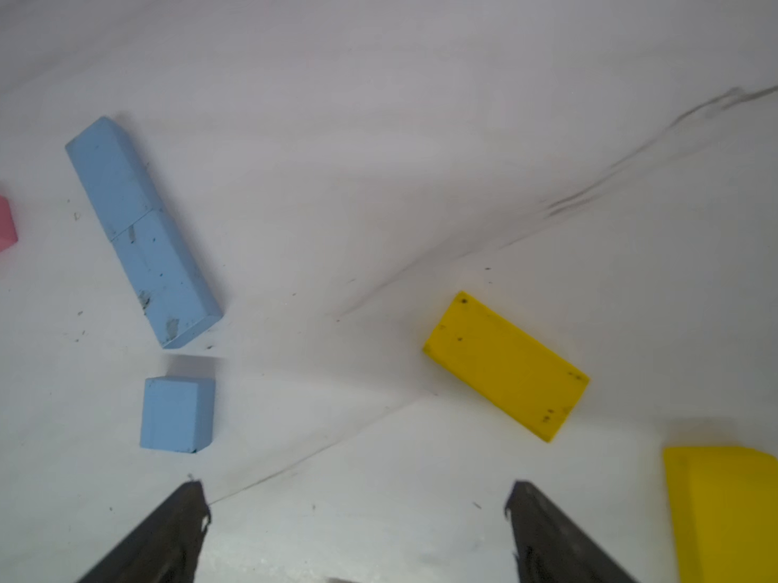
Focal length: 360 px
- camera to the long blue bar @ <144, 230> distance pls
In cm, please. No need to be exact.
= 18
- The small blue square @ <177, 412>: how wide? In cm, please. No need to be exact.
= 3
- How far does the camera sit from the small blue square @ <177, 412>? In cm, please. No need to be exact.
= 17
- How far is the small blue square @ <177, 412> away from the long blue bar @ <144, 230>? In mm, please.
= 86
